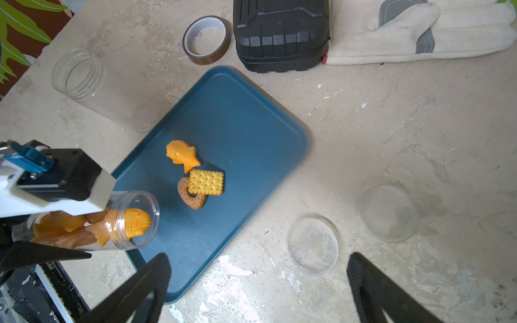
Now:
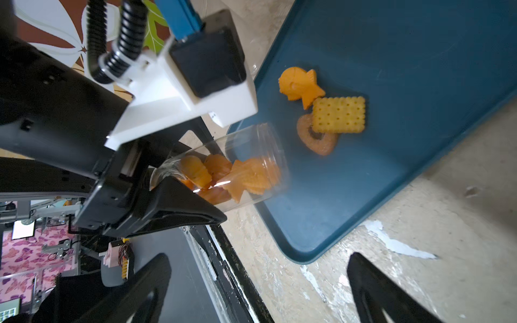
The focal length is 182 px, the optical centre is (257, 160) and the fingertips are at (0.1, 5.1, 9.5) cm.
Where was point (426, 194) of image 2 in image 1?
[250, 234]
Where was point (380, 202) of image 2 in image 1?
[227, 242]
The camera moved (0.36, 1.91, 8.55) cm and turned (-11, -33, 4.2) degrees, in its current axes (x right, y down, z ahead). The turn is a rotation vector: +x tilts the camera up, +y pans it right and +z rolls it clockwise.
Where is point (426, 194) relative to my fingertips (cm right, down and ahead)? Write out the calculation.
In image 1: (250, 234)
Lens distortion: small
Corrected for the turn = (250, 234) rotated by (11, 33, -4.2) degrees = (368, 200)
Parallax in x = 368 - 426 = -58 px
Pixels from centre = 368 - 257 = 111 px
Depth = (focal length × move right - pixels from centre × move ahead) / parallax = (182 × 0.36 - 111 × 8.55) / (-58) = (65.52 - 949.05) / (-58) = -883.53 / (-58) = 15.2 cm
Right of the camera ≈ 14.2 cm
Down from the camera ≈ 2.6 cm
From the fingertips = (right, down, depth) - fingertips = (14.2, 2.6, 15.2) - (0.1, 5.1, 9.5) = (14.1, -2.5, 5.7) cm
Is that point where the fingertips would close? no
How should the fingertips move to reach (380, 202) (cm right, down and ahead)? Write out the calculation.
In image 1: (227, 242)
Lens distortion: small
Corrected for the turn = (227, 242) rotated by (11, 33, -4.2) degrees = (340, 205)
Parallax in x = 340 - 380 = -40 px
Pixels from centre = 340 - 257 = 83 px
Depth = (focal length × move right - pixels from centre × move ahead) / parallax = (182 × 0.36 - 83 × 8.55) / (-40) = (65.52 - 709.65) / (-40) = -644.13 / (-40) = 16.1 cm
Right of the camera ≈ 11.0 cm
Down from the camera ≈ 3.5 cm
From the fingertips = (right, down, depth) - fingertips = (11.0, 3.5, 16.1) - (0.1, 5.1, 9.5) = (10.9, -1.6, 6.6) cm
Is that point where the fingertips would close? no
